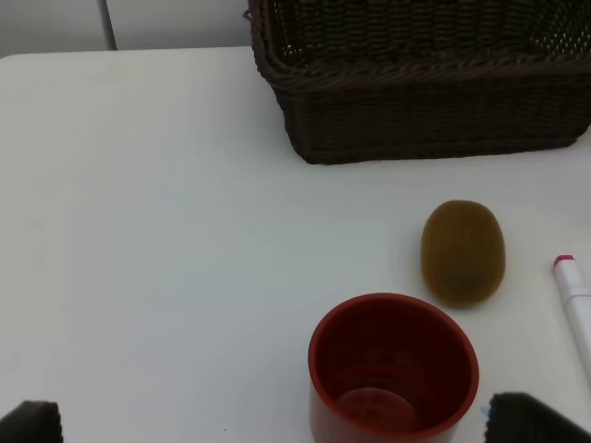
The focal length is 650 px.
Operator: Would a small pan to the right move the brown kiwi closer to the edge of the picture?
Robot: no
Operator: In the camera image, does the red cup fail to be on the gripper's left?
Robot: yes
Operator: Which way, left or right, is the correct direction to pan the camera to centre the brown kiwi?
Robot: right
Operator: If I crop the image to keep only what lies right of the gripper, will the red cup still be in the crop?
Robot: yes
